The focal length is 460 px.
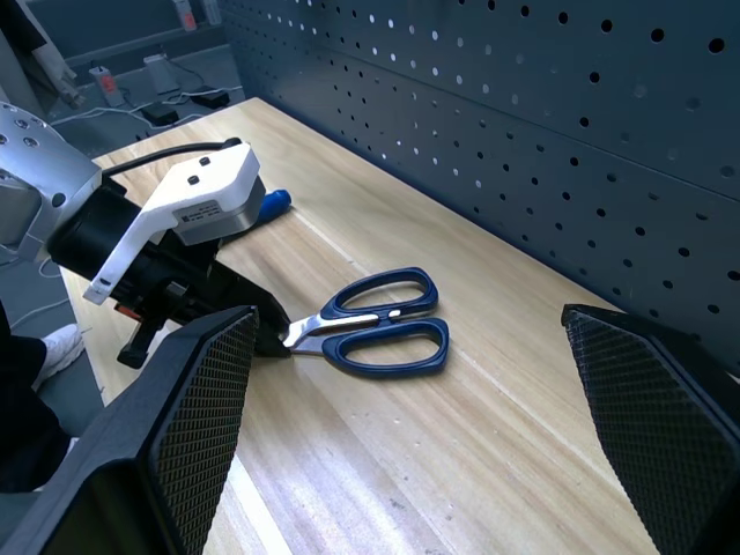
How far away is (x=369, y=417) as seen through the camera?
258mm

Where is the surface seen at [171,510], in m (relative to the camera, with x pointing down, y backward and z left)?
(0.033, -0.064, 0.028)

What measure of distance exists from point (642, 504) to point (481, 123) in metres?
0.28

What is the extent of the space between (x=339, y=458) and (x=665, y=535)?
0.19 meters

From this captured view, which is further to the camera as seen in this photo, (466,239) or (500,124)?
(466,239)

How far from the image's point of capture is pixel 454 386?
26.7cm

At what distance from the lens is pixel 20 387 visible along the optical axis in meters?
0.90

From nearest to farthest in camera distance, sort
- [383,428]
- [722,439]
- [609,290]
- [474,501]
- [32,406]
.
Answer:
1. [722,439]
2. [474,501]
3. [383,428]
4. [609,290]
5. [32,406]

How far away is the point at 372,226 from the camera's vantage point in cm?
38.6

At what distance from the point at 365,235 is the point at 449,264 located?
0.08 m

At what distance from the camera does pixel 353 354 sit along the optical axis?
291mm

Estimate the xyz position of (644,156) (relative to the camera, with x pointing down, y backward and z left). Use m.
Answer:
(-0.062, -0.230, -0.141)

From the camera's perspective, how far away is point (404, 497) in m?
0.23

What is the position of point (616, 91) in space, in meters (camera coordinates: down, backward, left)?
(-0.093, -0.225, -0.124)

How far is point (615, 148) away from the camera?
0.789ft

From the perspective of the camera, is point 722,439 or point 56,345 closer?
point 722,439

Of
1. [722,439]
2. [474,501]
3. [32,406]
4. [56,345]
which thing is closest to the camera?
[722,439]

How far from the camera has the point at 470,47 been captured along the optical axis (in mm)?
286

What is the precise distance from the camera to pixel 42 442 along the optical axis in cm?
90.0

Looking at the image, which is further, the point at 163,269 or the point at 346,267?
the point at 346,267

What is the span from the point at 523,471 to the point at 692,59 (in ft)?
0.66

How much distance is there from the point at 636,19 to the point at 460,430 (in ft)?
0.70
